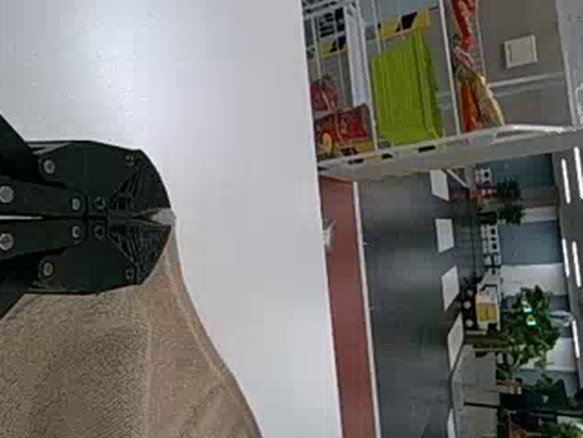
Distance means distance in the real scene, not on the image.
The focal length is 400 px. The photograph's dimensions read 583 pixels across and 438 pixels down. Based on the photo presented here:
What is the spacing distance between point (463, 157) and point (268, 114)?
2185 millimetres

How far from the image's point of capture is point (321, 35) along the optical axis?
7.218 feet

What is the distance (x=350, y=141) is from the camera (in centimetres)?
151.7

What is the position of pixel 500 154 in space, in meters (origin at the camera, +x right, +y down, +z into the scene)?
(1.233, -0.382, 2.289)

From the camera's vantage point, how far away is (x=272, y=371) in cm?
39.9

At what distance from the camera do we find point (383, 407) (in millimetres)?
3166

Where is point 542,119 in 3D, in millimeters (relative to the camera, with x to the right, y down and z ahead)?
(1109, -440, 1704)

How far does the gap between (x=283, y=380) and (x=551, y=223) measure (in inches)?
529.09

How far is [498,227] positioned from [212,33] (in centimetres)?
1345.5

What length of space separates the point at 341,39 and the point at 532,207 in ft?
38.794

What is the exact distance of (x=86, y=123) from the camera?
0.248m

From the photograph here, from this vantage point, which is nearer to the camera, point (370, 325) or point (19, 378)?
point (19, 378)

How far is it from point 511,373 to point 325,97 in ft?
28.559

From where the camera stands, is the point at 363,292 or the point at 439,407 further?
the point at 439,407

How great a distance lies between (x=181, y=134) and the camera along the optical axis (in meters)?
0.320

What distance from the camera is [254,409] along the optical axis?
0.367 metres

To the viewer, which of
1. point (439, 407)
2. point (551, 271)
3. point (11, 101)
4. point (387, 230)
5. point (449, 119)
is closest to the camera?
point (11, 101)

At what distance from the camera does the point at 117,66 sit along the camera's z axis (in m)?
0.273

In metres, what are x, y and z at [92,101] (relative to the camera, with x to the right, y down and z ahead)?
(-0.127, -0.075, 0.253)

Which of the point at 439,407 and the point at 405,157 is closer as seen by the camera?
the point at 405,157

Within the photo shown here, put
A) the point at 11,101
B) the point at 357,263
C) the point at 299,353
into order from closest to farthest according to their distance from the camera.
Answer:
the point at 11,101
the point at 299,353
the point at 357,263

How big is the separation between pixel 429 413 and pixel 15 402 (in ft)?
16.470

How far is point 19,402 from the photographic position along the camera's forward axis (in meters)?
0.187
